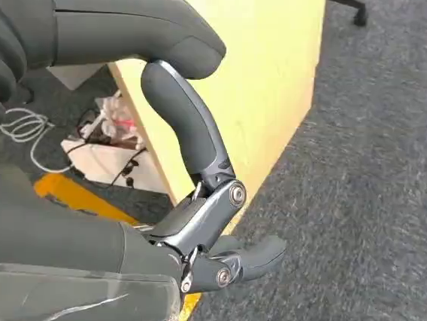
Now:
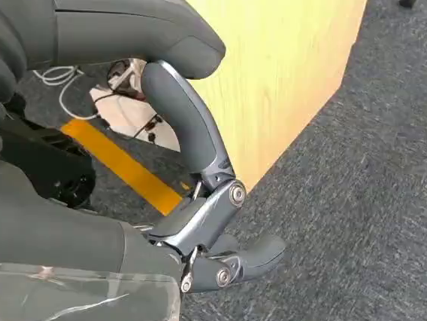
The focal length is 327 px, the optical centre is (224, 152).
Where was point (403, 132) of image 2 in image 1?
[378, 143]
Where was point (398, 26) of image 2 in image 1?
[357, 43]
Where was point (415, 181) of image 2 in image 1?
[398, 189]
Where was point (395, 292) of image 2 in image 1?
[399, 307]
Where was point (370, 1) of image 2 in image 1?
[327, 23]
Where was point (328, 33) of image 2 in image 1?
[291, 58]
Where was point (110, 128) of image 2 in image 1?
[86, 178]
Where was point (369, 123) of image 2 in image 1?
[344, 139]
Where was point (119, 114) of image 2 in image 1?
[94, 162]
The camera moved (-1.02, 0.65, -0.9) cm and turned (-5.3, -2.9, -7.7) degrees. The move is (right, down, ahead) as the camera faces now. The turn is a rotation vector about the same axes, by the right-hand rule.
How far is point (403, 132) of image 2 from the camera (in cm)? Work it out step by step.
Same point in image 1: (378, 143)
Lens distortion: small
With the camera's turn undone = (378, 143) rotated by (5.3, 2.9, 7.7) degrees = (401, 135)
Parallax in y = 135 - 132 = 3 px, too small to triangulate
Depth by eye ≈ 81.7 cm
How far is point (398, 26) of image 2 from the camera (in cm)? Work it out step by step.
Same point in image 1: (357, 43)
Lens distortion: small
With the camera's turn undone = (357, 43) rotated by (5.3, 2.9, 7.7) degrees = (398, 27)
Parallax in y = 27 - 26 = 1 px, too small to triangulate
Depth by eye ≈ 102.5 cm
